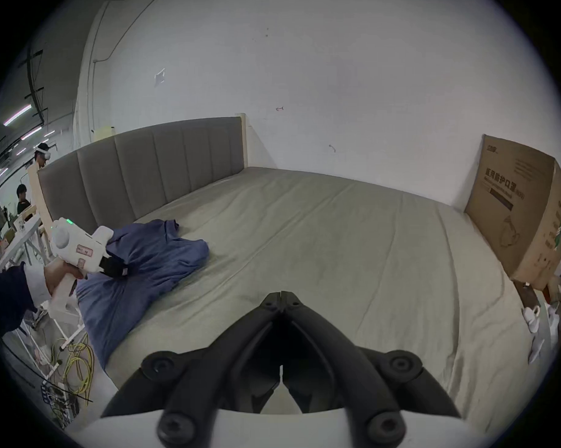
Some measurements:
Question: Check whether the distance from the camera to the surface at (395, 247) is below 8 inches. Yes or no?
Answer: no

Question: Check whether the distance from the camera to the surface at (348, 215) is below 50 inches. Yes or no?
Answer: yes

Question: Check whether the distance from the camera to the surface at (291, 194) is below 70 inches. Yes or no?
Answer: yes

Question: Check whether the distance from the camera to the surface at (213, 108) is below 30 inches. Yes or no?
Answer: no

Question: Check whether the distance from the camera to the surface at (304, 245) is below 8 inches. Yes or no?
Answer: no

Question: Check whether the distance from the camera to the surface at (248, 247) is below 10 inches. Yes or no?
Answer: no

